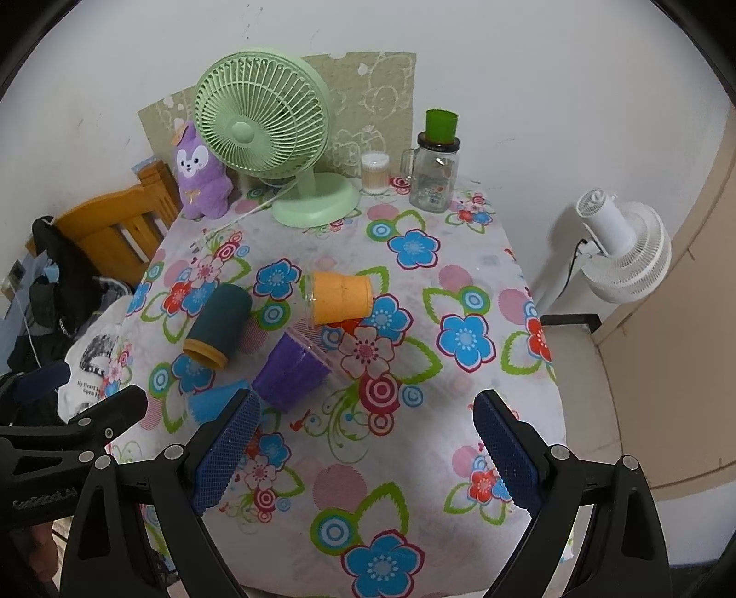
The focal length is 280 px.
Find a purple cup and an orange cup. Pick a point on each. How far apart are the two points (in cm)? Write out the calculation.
Purple cup: at (295, 368), depth ≈ 27.8 cm
Orange cup: at (336, 297), depth ≈ 32.9 cm
Difference across the image ≈ 8.3 cm
Depth difference = 32.9 − 27.8 = 5.1 cm
Distance = √(difference across the image² + depth difference²) = √(8.3² + 5.1²) = 9.7 cm
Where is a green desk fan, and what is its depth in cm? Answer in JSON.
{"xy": [261, 104], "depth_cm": 25.3}
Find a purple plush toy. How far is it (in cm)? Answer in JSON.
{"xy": [205, 187], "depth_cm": 46.7}
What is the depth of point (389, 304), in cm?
38.7
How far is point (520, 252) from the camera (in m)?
0.763
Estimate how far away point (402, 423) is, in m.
0.300
